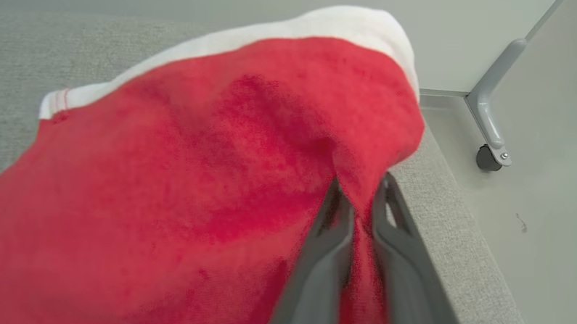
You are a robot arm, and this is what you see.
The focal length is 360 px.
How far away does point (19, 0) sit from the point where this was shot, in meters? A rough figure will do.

Close to 0.51m.

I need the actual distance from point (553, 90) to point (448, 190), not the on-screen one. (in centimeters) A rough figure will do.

Straight line: 101cm.

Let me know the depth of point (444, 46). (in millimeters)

Roughly 711mm.

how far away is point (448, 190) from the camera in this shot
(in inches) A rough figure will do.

Roughly 11in from the viewpoint.

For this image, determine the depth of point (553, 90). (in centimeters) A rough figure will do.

Approximately 98cm.

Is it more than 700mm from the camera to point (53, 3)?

No

